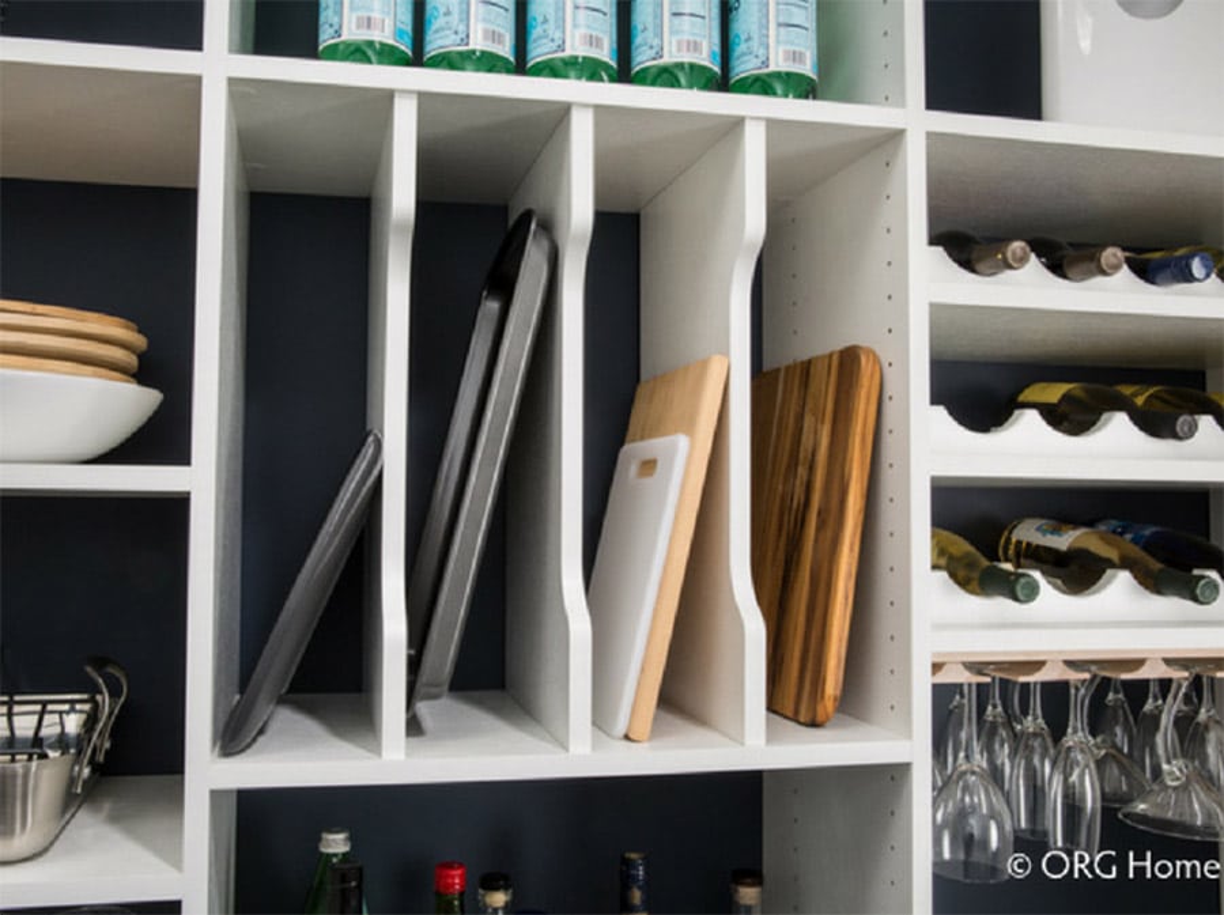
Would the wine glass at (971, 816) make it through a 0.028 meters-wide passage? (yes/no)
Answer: No
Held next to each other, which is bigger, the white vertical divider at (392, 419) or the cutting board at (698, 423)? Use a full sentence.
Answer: For the white vertical divider at (392, 419) versus the cutting board at (698, 423), the larger object is the white vertical divider.
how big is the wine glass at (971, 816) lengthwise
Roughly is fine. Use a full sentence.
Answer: The span of the wine glass at (971, 816) along its longest direction is 0.2 meters.
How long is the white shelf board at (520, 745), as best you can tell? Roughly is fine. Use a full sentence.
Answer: The longest side of the white shelf board at (520, 745) is approximately 0.6 meters.
